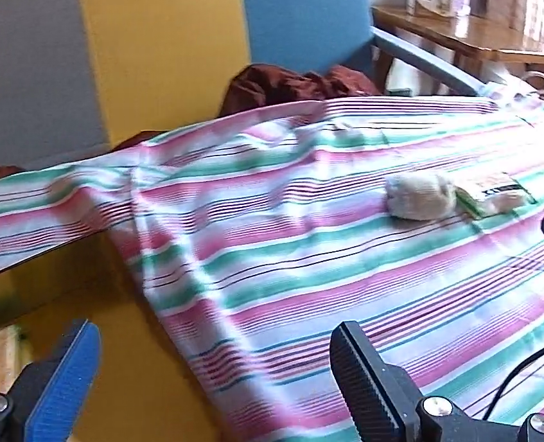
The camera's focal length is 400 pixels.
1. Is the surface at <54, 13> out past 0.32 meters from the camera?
Yes.
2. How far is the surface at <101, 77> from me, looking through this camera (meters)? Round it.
0.81 meters.
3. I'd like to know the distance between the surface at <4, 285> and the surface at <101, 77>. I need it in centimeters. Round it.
70 centimeters.
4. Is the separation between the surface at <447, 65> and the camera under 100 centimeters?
Yes.
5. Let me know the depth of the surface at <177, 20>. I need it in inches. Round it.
32 inches.
